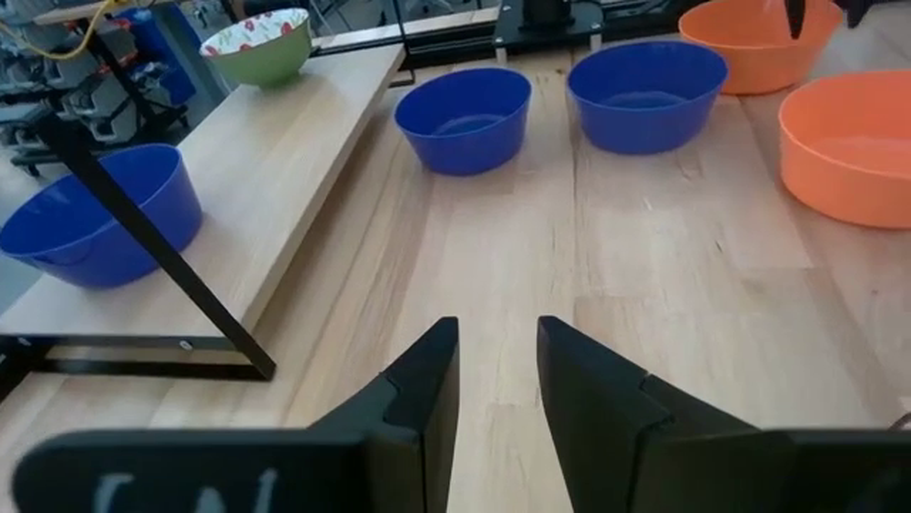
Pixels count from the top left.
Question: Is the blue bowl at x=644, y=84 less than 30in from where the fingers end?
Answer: yes

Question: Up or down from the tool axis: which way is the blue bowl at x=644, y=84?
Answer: up

